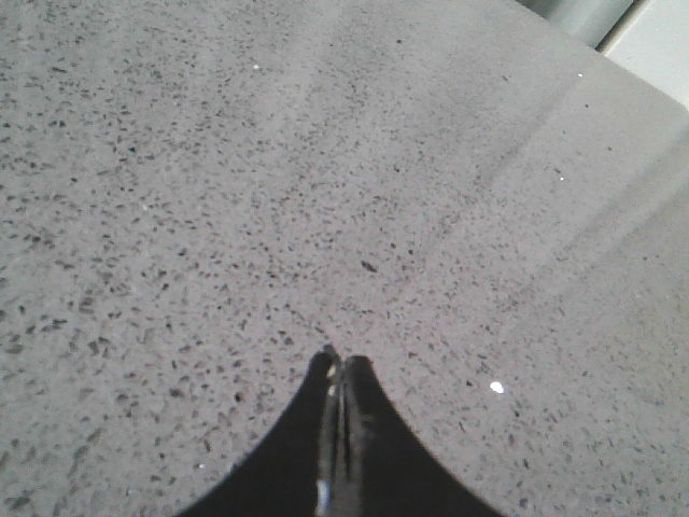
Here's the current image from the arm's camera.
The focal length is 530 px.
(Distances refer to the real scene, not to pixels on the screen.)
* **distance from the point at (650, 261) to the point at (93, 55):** 28.1 centimetres.
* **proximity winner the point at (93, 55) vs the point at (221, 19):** The point at (93, 55).
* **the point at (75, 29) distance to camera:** 19.8 centimetres.
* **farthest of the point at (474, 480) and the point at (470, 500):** The point at (474, 480).
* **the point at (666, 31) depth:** 54.9 centimetres.
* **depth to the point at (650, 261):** 28.5 centimetres.
